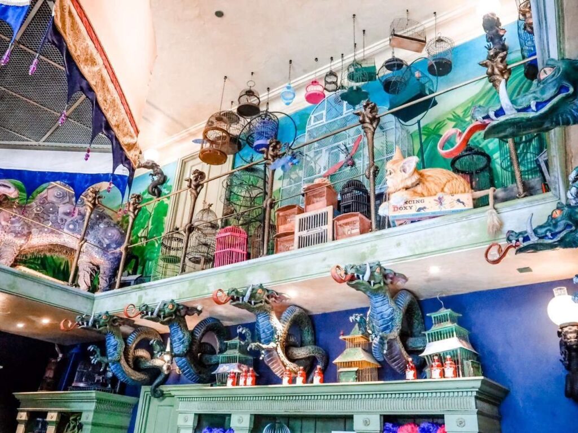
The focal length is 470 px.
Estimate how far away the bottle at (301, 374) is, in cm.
378.0
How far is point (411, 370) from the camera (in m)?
3.421
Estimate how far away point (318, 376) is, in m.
3.846
